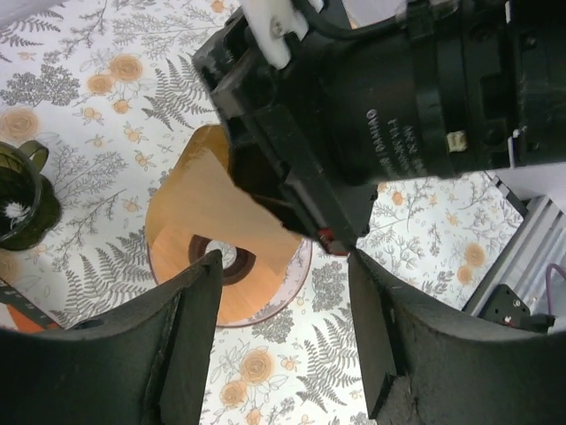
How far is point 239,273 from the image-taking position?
30.8 cm

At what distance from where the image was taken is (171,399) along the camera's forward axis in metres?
0.09

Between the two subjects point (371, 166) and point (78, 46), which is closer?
point (371, 166)

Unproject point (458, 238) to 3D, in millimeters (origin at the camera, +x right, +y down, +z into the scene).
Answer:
(278, 41, 562)

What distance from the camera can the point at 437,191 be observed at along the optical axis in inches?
22.46

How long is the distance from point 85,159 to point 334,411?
0.45 metres

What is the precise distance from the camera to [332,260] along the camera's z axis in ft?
1.61

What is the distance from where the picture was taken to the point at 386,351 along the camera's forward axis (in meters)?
0.09

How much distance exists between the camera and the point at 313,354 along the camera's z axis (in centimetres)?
45.5

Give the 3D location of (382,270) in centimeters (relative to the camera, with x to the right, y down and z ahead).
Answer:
(3.3, 2.0, 12.0)

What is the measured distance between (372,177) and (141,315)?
0.09 metres

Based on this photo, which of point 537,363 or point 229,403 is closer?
point 537,363

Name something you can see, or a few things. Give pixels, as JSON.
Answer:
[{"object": "dark glass cup", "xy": [22, 199]}]

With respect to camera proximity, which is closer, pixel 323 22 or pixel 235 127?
pixel 323 22

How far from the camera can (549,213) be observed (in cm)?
63.1

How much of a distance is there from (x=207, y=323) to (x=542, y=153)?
0.12m

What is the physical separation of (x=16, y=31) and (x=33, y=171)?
0.23 meters

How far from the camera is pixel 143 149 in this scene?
0.45 meters
